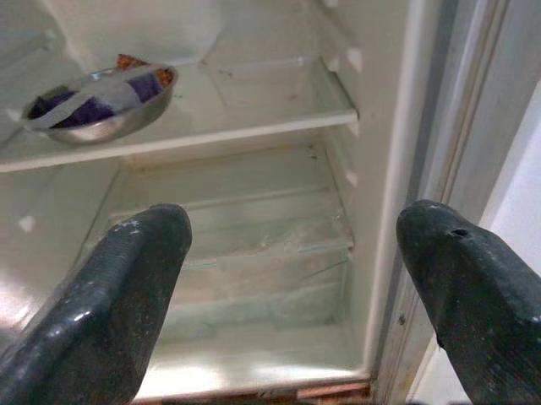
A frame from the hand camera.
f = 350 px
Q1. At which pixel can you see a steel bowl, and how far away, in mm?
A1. (100, 103), 341 mm

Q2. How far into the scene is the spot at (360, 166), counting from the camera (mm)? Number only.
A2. 328

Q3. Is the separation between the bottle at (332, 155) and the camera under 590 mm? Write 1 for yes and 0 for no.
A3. Not in view

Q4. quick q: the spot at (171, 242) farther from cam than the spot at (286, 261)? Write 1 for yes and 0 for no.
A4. 0

